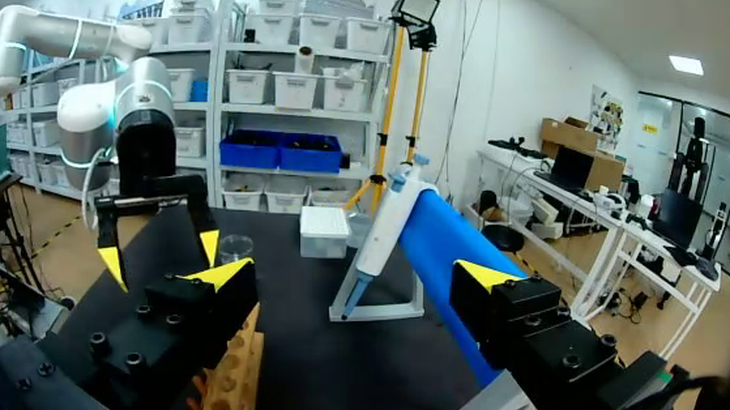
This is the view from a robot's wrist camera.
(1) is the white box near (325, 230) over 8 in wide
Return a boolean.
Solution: false
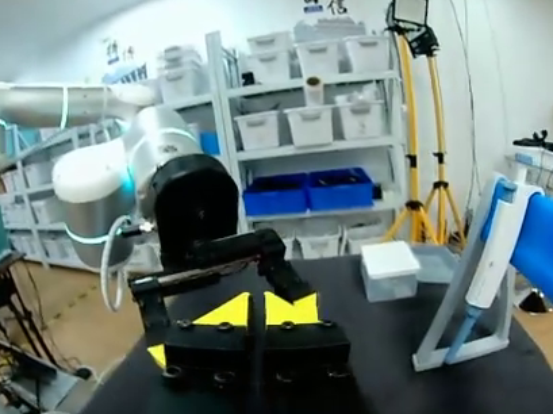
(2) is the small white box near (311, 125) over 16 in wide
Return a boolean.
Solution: false
